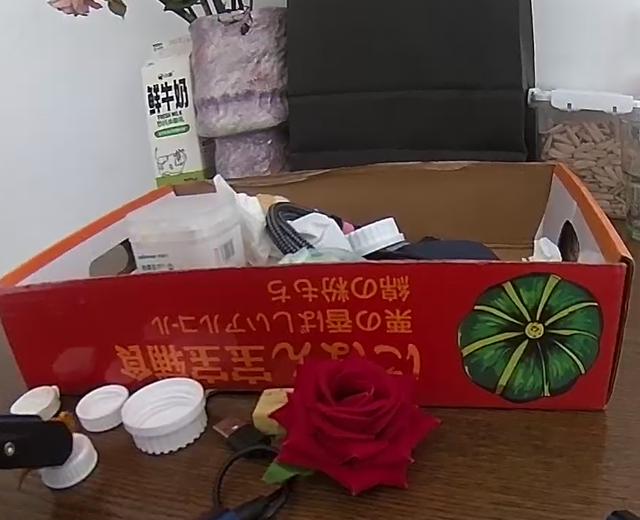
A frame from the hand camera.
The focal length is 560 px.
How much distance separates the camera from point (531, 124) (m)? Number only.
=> 0.513
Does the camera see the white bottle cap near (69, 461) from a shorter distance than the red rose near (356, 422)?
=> no
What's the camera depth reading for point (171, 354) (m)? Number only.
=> 0.262
